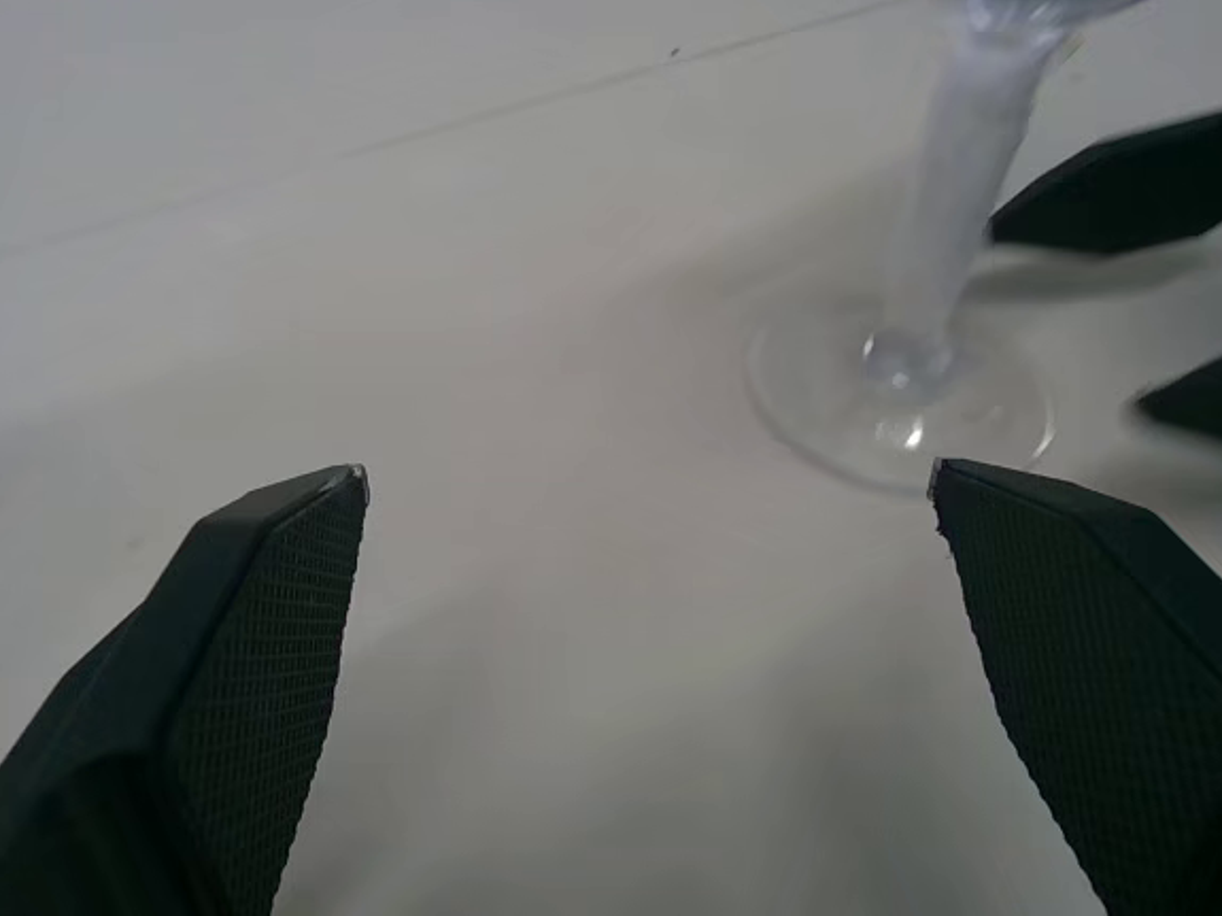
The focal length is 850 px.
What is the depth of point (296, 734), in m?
0.076
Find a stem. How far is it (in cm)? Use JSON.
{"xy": [985, 92], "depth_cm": 13.7}
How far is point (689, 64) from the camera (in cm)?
33.4
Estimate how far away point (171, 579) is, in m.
0.069
